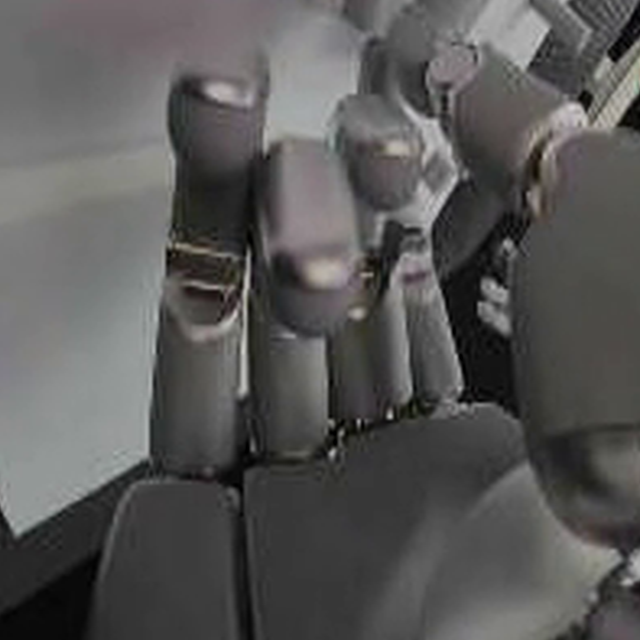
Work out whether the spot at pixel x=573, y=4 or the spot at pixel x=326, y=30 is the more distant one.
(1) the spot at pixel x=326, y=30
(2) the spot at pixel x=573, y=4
(2) the spot at pixel x=573, y=4
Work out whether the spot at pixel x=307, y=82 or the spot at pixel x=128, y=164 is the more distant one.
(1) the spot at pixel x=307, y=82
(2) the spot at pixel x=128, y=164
(1) the spot at pixel x=307, y=82
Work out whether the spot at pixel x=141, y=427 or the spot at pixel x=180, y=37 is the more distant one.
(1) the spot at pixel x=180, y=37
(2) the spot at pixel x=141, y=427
(2) the spot at pixel x=141, y=427
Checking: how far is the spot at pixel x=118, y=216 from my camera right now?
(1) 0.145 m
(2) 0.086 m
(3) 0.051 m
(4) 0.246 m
(1) 0.145 m
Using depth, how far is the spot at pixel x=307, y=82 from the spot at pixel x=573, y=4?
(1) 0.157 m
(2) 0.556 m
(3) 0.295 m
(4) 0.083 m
(3) 0.295 m
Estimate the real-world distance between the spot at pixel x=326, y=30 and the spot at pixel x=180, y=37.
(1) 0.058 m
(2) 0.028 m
(1) 0.058 m
